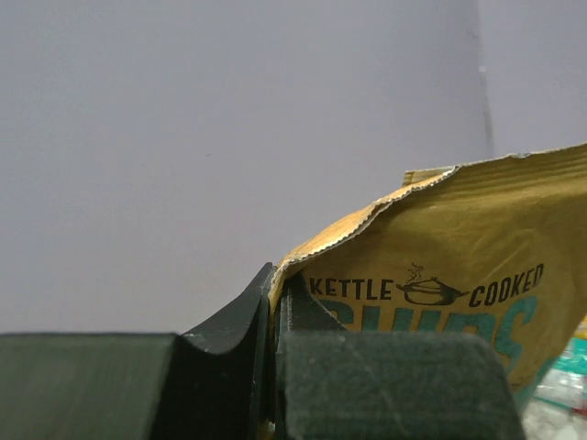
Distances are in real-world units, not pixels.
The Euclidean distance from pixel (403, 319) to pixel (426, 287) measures 18mm.
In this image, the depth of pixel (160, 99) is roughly 530mm.
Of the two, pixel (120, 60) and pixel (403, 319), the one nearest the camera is pixel (403, 319).
